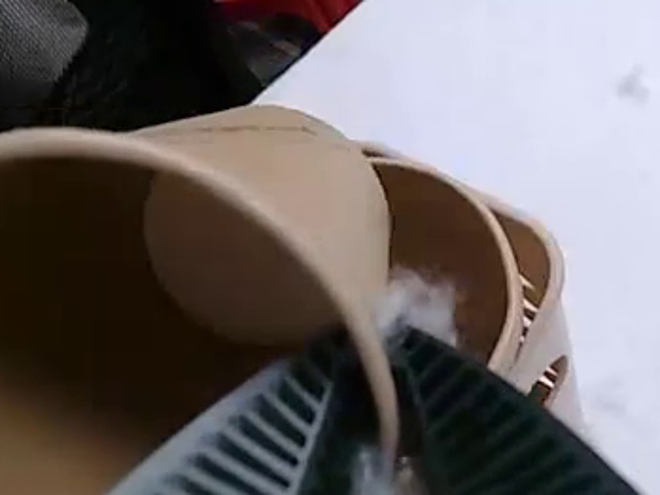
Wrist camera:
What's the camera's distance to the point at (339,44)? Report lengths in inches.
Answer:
18.0 in
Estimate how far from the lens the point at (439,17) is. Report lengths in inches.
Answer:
17.4 in
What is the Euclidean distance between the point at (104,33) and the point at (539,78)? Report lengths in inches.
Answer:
14.9 in
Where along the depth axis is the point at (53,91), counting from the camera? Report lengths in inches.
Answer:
25.4 in
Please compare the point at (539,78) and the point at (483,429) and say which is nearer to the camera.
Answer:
The point at (483,429)
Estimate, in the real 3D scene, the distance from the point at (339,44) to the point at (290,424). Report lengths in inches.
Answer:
14.7 in
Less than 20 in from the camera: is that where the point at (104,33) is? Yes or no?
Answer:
No
